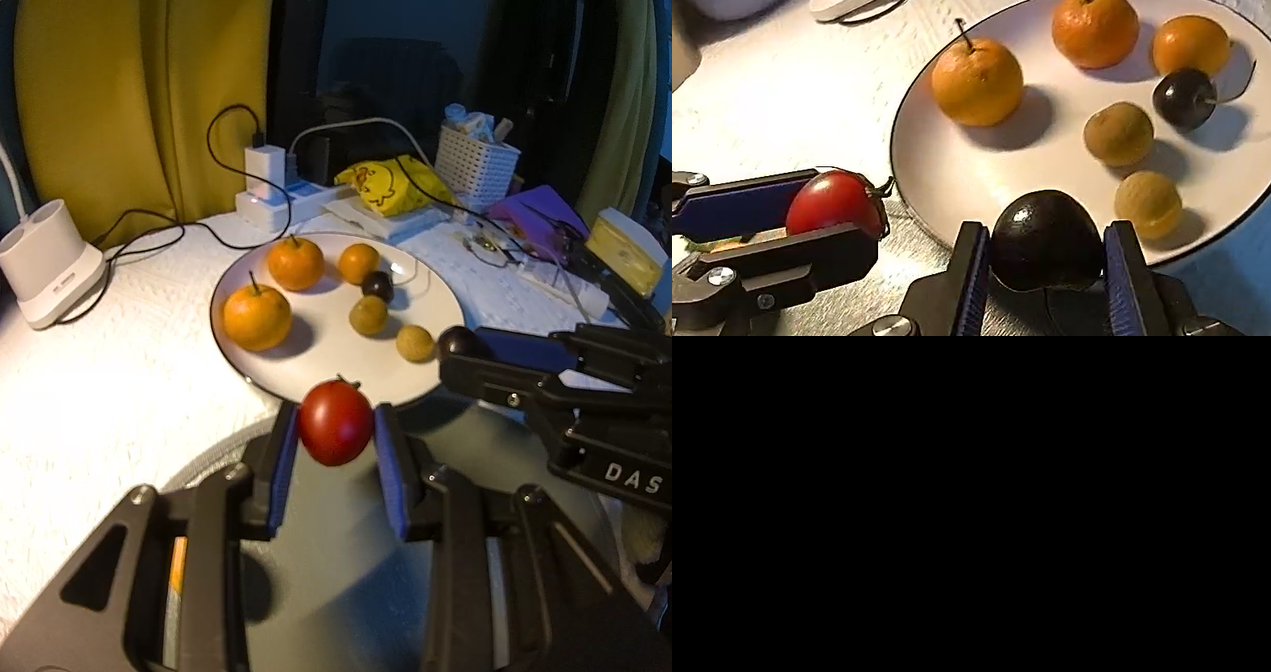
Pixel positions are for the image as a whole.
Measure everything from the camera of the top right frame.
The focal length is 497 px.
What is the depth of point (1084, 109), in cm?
23.9
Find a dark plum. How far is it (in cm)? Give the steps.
Position in the image: (1185, 101)
Opposite edges: (1164, 76), (1207, 119)
Size in pixels = √((1207 − 1164)² + (119 − 76)²) = 61 px
Actual size ≈ 2.6 cm
Depth = focal length × actual size / size in pixels = 497 × 2.6 / 61 = 21.2 cm
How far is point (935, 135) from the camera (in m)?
0.23
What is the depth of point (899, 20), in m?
0.35
